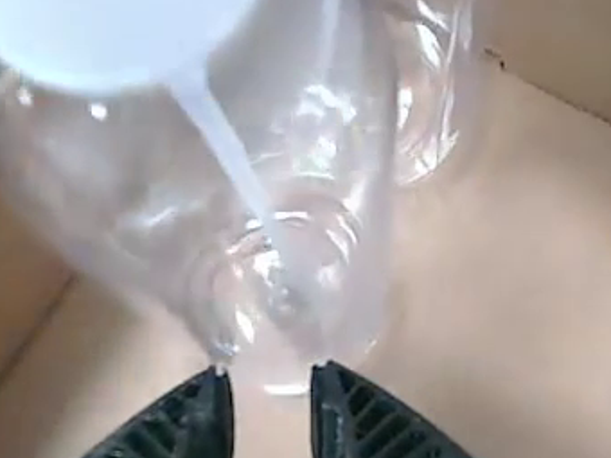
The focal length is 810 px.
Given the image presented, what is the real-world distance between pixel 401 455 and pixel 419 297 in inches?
2.40

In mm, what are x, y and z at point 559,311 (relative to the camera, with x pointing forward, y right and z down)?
(163, 51, 17)

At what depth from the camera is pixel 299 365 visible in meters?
0.167

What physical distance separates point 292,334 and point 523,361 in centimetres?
4.7

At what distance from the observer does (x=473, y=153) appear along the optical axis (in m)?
0.176

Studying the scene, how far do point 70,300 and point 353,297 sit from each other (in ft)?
0.204

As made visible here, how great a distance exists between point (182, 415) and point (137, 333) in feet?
0.191

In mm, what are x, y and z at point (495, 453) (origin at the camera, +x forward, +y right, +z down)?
(155, 37, 44)

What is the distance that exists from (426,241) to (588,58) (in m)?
0.047

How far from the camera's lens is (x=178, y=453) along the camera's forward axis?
0.360 feet

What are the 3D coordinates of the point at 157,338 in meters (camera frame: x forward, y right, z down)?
(0.174, -0.032, 0.024)

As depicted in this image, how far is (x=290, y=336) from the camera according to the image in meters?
0.167

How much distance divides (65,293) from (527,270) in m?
0.099

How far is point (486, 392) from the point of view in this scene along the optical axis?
0.159 metres

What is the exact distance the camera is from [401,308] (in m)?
0.167

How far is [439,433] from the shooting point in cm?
11.0

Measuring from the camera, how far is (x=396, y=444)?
110mm

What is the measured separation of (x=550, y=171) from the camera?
17.3 centimetres
